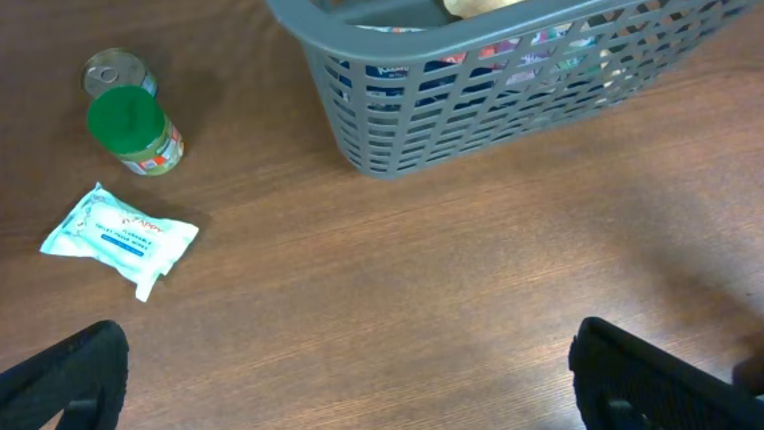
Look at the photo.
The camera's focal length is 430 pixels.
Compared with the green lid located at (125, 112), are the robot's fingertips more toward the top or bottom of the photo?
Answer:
The robot's fingertips are closer to the bottom edge than the green lid located at (125, 112).
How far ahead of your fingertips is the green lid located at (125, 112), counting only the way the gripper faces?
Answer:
That'd be 337 millimeters.
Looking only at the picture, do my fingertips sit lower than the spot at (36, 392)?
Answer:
No.
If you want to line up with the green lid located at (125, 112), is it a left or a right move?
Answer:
Confirmed: left.
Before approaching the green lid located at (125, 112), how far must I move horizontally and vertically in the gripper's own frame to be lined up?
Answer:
Go 232 millimeters to the left and 43 millimeters down.
